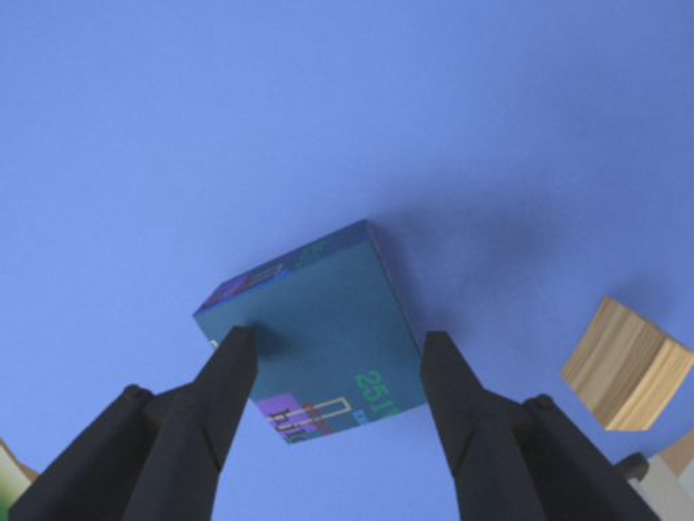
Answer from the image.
The distance from the camera to the block at (625, 368) is 105 mm.
The depth at the box at (323, 335) is 104 mm.
The point at (429, 132) appears at a camera distance of 114 mm.
The depth at the point at (199, 272) is 132 mm.
The z-distance from the camera to the point at (583, 368) is 133 mm.
The depth of the point at (487, 267) is 131 mm.
With the point at (564, 87) set to zero depth, the point at (136, 343) sits at 40 mm.
The point at (526, 175) is at a depth of 118 mm.
